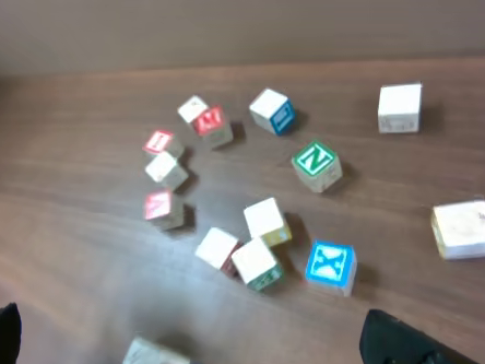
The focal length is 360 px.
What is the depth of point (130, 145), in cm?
49.0
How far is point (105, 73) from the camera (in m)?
0.617
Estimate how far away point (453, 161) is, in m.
0.290
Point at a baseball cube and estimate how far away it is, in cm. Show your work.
Pixel: (464, 223)
Opposite edges: (463, 202), (471, 257)
Size in the image = sqrt((471 - 463)^2 + (257 - 202)^2) = 56 px
Actual size: about 3.9 cm
Distance from the camera = focal length * actual size / size in the image = 360 * 3.9 / 56 = 25.1 cm
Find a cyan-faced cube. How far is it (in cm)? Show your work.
Pixel: (331, 269)
Opposite edges: (327, 287), (337, 245)
Size in the image = sqrt((337 - 327)^2 + (287 - 245)^2) = 43 px
Actual size: about 3.3 cm
Distance from the camera = focal length * actual size / size in the image = 360 * 3.3 / 43 = 27.6 cm
